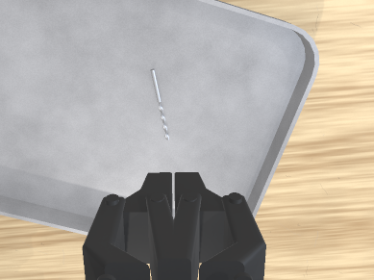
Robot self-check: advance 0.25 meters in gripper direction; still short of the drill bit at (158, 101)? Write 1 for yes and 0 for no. 0
